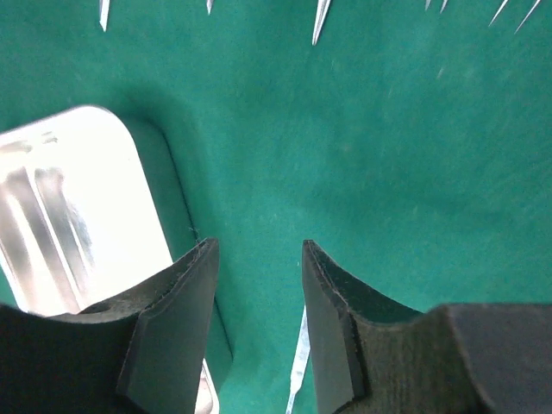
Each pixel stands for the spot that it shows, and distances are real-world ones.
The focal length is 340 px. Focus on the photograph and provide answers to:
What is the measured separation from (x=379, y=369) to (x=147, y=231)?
0.25 m

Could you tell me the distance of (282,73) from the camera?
0.676ft

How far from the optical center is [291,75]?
20.5 cm

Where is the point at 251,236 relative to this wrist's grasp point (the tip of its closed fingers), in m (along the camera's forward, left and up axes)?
(0.095, 0.010, -0.004)

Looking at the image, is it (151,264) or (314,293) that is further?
(151,264)

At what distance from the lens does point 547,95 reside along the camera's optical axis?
0.17 m

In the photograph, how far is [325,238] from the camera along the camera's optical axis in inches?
8.95

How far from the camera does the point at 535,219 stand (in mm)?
188

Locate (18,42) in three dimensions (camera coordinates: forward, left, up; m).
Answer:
(0.254, 0.195, 0.124)

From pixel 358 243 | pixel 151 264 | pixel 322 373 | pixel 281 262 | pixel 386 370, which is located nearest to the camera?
pixel 386 370

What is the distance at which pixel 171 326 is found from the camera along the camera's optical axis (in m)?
0.08

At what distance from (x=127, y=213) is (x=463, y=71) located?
251 mm

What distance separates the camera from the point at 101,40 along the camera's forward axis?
0.769 ft

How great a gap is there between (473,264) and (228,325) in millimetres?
183

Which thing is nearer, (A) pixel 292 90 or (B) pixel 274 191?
(A) pixel 292 90

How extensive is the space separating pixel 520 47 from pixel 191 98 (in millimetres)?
190

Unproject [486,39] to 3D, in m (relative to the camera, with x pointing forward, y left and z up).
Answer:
(0.172, -0.111, 0.086)

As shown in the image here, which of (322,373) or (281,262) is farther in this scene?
(281,262)

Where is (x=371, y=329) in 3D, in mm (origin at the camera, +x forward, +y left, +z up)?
(48, -14, -18)

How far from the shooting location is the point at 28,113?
0.27 meters

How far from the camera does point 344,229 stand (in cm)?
22.2

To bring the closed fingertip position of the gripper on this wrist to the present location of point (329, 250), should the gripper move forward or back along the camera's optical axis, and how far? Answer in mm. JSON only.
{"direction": "forward", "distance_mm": 80}

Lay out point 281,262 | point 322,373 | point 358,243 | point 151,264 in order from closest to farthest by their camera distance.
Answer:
point 322,373 < point 358,243 < point 281,262 < point 151,264

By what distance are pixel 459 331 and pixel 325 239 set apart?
19.6 cm

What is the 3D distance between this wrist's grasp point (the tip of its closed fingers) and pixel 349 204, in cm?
8.9

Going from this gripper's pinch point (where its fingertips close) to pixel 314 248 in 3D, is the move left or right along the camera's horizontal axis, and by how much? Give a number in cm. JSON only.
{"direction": "right", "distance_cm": 2.2}

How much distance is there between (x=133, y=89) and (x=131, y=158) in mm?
66
